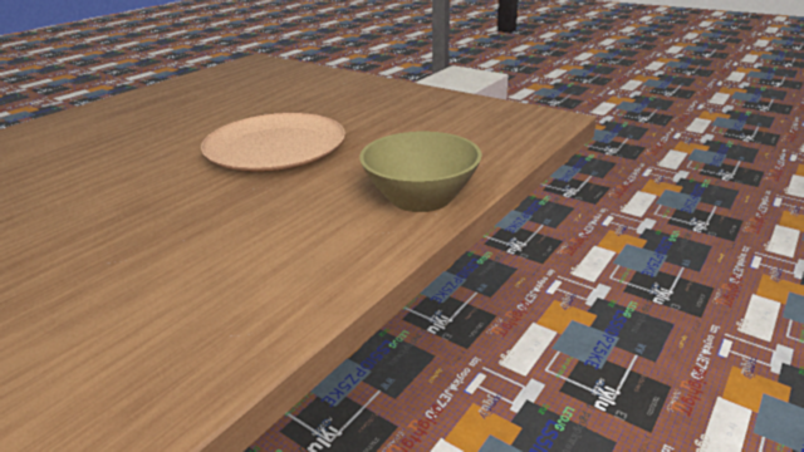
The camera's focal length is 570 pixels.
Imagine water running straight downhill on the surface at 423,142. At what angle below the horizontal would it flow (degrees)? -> 66
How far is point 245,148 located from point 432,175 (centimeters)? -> 23
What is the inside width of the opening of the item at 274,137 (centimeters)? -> 16
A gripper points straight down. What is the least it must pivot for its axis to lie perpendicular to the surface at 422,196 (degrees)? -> 59
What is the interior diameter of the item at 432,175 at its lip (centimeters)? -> 10
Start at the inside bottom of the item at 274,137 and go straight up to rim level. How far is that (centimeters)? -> 1
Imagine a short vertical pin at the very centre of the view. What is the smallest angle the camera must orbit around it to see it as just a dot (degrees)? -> 59
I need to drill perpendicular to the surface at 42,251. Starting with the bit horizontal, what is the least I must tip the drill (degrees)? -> 90
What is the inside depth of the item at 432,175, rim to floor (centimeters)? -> 4
